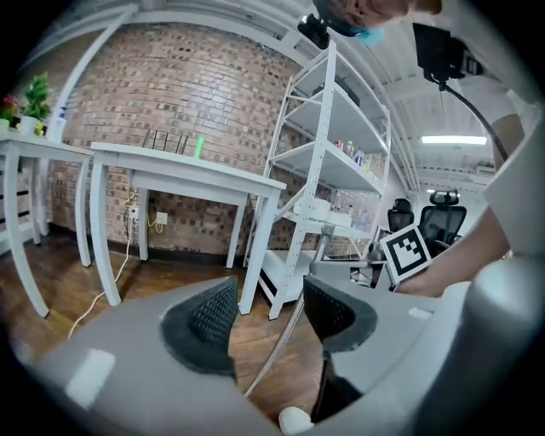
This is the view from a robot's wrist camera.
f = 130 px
From where the camera is, is the surface at 287,133 the more distant one compared to the surface at 344,125?
Yes.
From where the camera is, is the surface at 261,324 the more distant one compared to the surface at 203,249?
No.
From where the camera is, is the surface at 181,247 the more distant one compared to the surface at 293,131?
No.
Please determine how far apart the surface at 287,133 and the surface at 261,324 are. [inches] Round it.
The distance is about 60 in.
